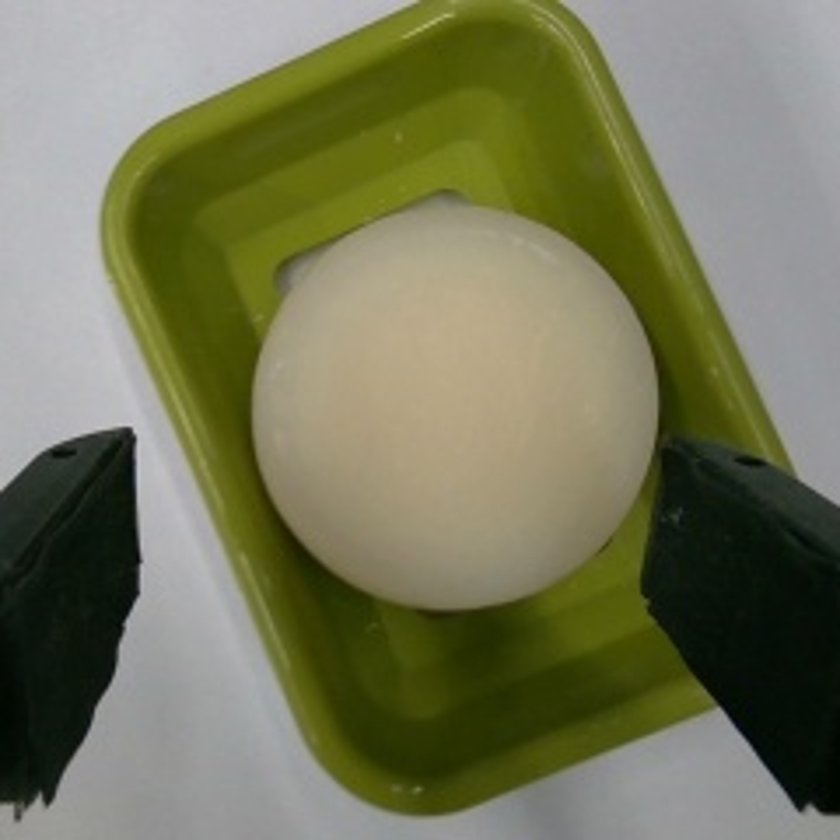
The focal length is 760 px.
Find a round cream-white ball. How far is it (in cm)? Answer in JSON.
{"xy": [456, 407], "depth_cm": 11.6}
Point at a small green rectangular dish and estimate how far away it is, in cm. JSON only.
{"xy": [190, 246], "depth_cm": 14.8}
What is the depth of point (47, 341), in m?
0.168
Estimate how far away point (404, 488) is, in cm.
11.8
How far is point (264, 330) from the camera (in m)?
0.154
